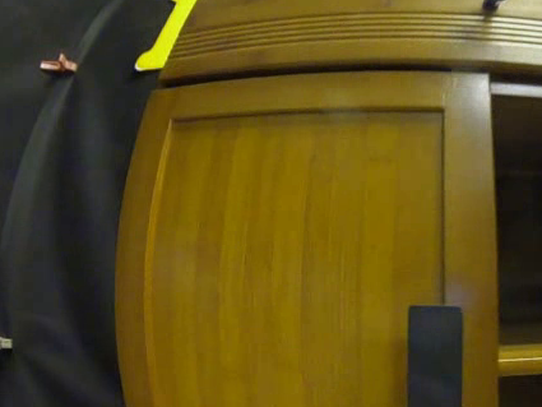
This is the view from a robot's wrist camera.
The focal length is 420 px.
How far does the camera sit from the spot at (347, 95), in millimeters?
That's 284 millimeters.
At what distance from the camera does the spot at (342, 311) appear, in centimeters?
That's 25.5 centimeters.
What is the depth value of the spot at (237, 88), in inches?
Around 12.6 inches.
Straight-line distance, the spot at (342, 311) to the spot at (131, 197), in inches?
About 7.7 inches.
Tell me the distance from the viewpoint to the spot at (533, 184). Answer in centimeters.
Maybe 52.3 centimeters.
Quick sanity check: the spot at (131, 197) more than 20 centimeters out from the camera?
yes
